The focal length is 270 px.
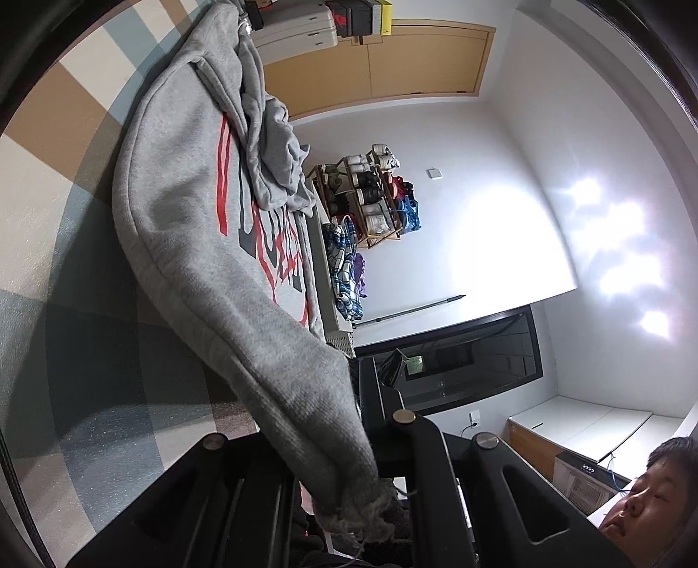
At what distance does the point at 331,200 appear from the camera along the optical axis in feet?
5.064

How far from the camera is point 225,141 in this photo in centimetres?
23.6

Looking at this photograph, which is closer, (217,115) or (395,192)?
(217,115)

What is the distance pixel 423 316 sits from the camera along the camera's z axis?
163.5cm

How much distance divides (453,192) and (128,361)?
1976 millimetres

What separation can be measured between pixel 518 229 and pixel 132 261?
81.72 inches

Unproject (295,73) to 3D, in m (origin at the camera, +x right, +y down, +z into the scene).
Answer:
(-0.380, -1.637, 1.420)

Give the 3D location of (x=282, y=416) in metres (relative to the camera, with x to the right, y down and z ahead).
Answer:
(-0.018, 0.032, 0.066)

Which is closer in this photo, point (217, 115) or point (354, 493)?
point (354, 493)

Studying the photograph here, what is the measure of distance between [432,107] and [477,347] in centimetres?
214.7

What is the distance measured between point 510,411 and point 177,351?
2.381 meters

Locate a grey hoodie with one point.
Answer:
(183,209)

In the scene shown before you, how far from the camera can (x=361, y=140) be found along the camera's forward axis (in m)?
1.816

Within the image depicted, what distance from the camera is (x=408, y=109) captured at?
1831mm

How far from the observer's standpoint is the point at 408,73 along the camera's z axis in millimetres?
1542

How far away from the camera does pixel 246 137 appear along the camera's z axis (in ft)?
0.896

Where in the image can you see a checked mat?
(65, 271)

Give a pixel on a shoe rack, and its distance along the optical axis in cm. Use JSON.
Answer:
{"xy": [371, 196], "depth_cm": 147.3}

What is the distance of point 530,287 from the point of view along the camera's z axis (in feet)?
5.113

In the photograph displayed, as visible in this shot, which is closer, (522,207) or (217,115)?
(217,115)
